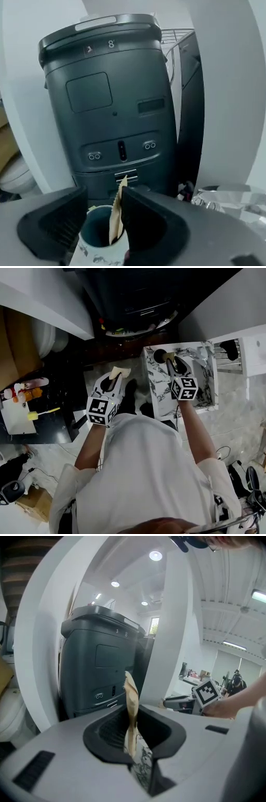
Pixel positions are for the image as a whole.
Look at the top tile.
Operator: What is the depth value of the spot at column 41, row 132? (Unit: m) Number only.
Robot: 0.510
Operator: Identify the one closer to the camera: the spot at column 208, row 111 or the spot at column 195, row 88.
Robot: spot at column 208, row 111
Operator: How far does the dark grey bin at column 110, row 106 lie from the point of view of this shot? (Unit: m) Number only.
Robot: 0.415
Operator: Which has the larger distance to the camera, the spot at column 99, row 65 or the spot at column 7, row 140?
Robot: spot at column 7, row 140
Operator: How far is the spot at column 8, row 140 from me, looking through this camera? (Unit: m) Number only.
Robot: 0.539
